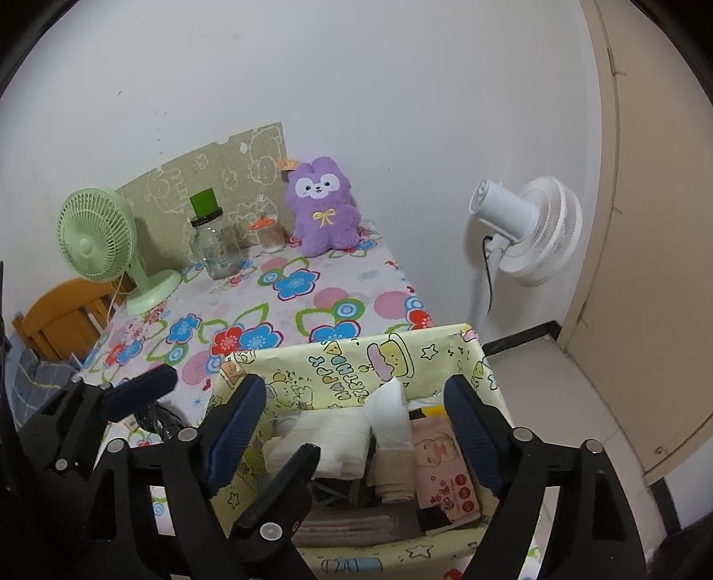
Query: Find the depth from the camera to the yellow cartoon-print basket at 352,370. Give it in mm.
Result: approximately 209 millimeters
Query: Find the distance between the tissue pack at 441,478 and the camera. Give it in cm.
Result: approximately 15.6 centimeters
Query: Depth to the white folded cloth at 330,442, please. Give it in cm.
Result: approximately 17.1 centimeters
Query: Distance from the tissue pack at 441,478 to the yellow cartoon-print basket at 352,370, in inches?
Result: approximately 4.2 inches
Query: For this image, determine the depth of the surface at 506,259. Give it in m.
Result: approximately 0.603 meters
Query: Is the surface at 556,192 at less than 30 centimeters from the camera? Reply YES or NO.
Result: NO
